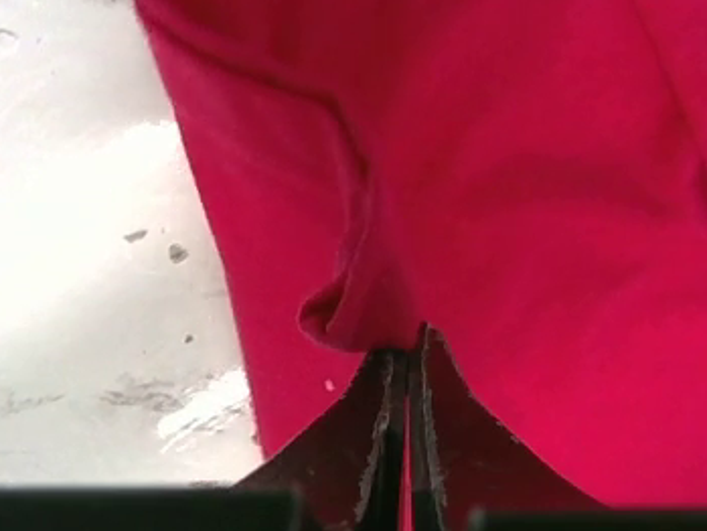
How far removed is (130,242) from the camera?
0.674ft

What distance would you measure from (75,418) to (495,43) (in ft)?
0.50

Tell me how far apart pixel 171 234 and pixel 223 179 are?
0.03m

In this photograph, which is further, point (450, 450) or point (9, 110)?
point (9, 110)

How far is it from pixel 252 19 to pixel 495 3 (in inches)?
2.37

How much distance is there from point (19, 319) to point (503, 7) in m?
0.15

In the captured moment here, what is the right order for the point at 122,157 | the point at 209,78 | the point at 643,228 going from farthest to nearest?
the point at 643,228, the point at 122,157, the point at 209,78

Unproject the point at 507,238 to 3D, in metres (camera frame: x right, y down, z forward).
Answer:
(0.045, -0.008, 0.227)

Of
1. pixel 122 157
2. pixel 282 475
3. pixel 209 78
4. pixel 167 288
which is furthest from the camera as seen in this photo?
pixel 167 288

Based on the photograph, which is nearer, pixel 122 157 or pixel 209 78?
pixel 209 78

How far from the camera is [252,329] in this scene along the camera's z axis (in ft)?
0.68

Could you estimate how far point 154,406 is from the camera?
23.4 cm

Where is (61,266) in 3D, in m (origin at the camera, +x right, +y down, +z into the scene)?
(-0.073, 0.000, 0.204)

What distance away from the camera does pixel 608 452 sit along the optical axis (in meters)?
0.29

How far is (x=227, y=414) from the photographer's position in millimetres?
242

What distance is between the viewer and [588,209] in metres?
0.23

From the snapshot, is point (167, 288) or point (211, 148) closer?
point (211, 148)

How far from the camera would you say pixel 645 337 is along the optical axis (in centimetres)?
26.3

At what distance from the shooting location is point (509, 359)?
252 mm

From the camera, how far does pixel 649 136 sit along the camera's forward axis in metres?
0.22

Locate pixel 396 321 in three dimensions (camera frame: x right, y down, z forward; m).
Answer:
(0.008, 0.010, 0.148)

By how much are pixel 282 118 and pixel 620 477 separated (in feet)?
0.67

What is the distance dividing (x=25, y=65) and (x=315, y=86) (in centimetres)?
6.3
